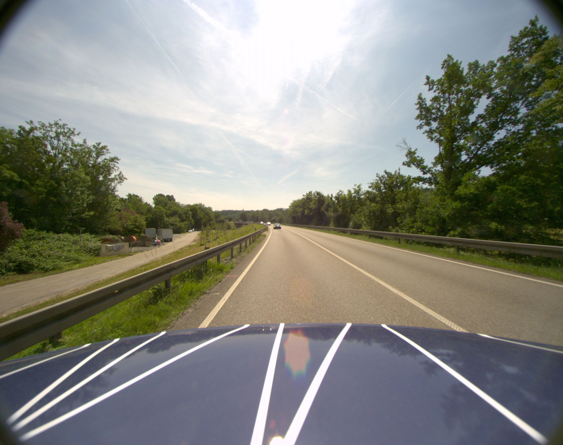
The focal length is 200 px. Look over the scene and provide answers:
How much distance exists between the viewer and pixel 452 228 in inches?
448

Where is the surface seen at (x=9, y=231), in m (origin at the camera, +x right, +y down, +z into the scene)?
(-21.17, 0.52, 15.32)

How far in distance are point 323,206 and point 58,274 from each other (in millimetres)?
42302

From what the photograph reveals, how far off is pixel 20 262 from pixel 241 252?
75.0 ft

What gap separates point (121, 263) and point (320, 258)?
84.6ft

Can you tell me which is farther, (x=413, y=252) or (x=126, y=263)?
(x=126, y=263)

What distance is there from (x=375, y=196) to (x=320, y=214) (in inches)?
940

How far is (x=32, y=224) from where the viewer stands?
25915 millimetres

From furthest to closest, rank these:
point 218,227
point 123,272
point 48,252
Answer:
1. point 218,227
2. point 48,252
3. point 123,272

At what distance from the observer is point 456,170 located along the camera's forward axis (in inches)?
499

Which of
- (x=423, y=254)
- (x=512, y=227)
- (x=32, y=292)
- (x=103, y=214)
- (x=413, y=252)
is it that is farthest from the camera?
(x=103, y=214)

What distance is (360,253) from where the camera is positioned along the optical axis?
32.5 ft

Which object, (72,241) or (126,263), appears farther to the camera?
(72,241)

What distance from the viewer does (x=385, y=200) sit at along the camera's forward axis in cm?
2171

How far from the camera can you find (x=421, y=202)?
1609cm

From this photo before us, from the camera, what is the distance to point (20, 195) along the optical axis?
2577 centimetres

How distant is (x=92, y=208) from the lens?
3555cm

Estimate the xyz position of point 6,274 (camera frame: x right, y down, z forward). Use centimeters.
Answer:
(-2406, 431, 1721)

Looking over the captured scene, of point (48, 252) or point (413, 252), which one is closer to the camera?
point (413, 252)

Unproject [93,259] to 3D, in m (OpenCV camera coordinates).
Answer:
(-23.84, 4.35, 24.94)

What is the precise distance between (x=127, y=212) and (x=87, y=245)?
1214 inches

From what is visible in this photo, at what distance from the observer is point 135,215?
169 ft

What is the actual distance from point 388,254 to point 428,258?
1.59m
